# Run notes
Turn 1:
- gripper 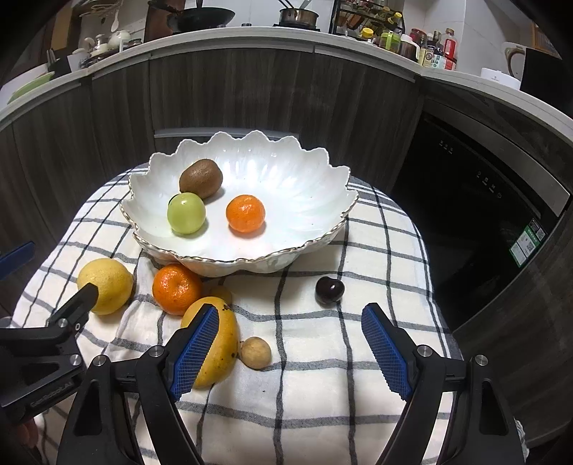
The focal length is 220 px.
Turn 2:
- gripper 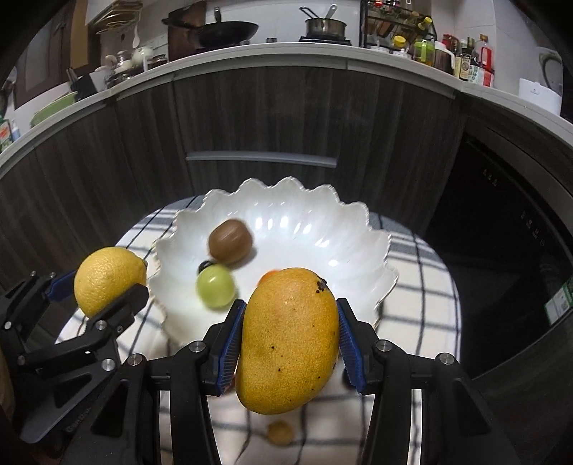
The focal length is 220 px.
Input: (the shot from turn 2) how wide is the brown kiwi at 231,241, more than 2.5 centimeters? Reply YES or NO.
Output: YES.
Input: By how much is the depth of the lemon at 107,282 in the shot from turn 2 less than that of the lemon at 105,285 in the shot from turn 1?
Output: 4.6 centimeters.
